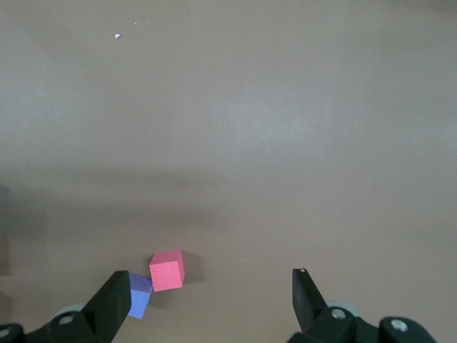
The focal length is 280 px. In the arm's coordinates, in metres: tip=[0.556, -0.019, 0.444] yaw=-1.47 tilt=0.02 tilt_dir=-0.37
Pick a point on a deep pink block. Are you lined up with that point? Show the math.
Deep pink block: pixel (166, 266)
Going straight down, the gripper lands at: (221, 180)
Error right in the picture ~ -0.114 m
Error up in the picture ~ -0.167 m
Picture right, in the arm's axes = (cos(yaw), sin(yaw)) = (cos(-1.47), sin(-1.47)) = (0.101, -0.995)
Picture up, in the arm's axes = (-sin(yaw), cos(yaw)) = (0.995, 0.101)
Move = error right * picture right + error up * picture up = -0.114 * (0.101, -0.995) + (-0.167) * (0.995, 0.101) = (-0.178, 0.097) m
New position = tip + move = (0.556, -0.019) + (-0.178, 0.097) = (0.378, 0.078) m
Length of the move = sqrt((-0.178)**2 + 0.097**2) = 0.203 m
Lined up (within 0.02 m)? 0.203 >= 0.02, so no
